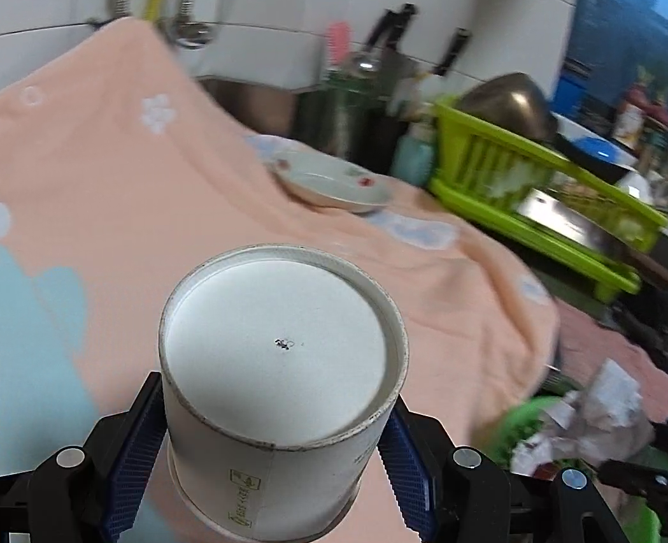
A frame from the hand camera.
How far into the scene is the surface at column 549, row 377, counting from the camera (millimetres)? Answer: 383 mm.
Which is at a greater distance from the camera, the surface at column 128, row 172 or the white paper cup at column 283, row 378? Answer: The surface at column 128, row 172.
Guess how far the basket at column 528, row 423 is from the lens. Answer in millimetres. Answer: 373 mm.
